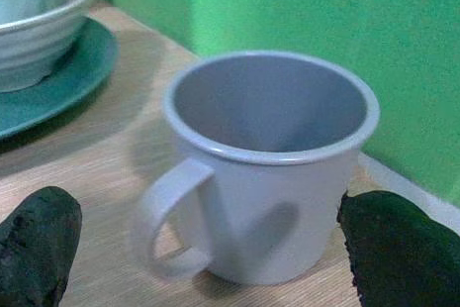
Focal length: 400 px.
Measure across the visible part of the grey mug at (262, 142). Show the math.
True span ≈ 10.4 cm
Edges: (226, 280), (286, 53)
Span in the image = √((286 − 226)² + (280 − 53)²) = 235 px
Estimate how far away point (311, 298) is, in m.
0.169
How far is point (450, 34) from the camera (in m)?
0.170
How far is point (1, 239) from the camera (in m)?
0.071
